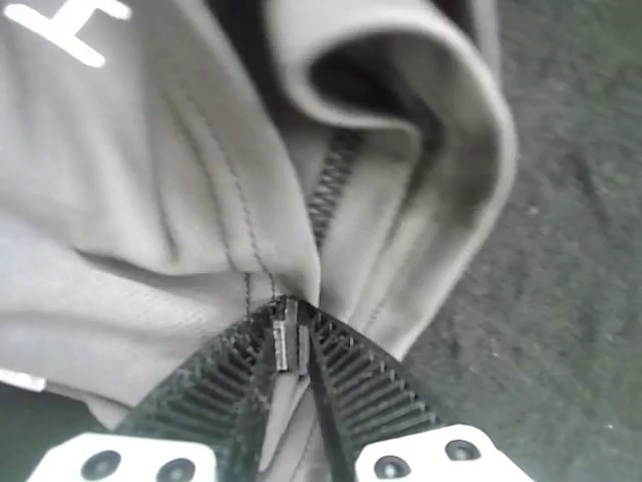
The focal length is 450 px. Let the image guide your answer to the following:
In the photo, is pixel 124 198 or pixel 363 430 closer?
pixel 363 430

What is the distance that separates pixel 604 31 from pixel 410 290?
0.299 feet

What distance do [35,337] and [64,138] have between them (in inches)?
2.48

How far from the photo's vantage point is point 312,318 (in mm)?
128

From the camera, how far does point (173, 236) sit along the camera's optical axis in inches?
5.41

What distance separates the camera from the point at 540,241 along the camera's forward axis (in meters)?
0.136

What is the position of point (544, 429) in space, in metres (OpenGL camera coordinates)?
(0.073, -0.062, -0.146)

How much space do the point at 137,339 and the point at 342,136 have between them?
0.299 feet

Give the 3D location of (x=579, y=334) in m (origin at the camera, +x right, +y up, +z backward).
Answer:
(0.080, -0.031, -0.140)

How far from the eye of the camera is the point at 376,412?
9.6 cm

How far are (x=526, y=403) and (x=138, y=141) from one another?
0.144 metres

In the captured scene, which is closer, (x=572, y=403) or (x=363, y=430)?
(x=363, y=430)

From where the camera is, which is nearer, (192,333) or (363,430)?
(363,430)

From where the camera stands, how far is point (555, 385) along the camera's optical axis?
0.472ft

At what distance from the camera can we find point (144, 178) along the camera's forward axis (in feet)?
0.444

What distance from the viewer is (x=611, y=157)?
130mm

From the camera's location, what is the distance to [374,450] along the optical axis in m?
0.081

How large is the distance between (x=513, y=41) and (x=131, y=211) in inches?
4.63

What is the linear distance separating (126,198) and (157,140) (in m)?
0.019

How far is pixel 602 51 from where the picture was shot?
4.94 inches

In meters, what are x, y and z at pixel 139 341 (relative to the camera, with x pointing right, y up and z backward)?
(-0.056, -0.035, -0.146)
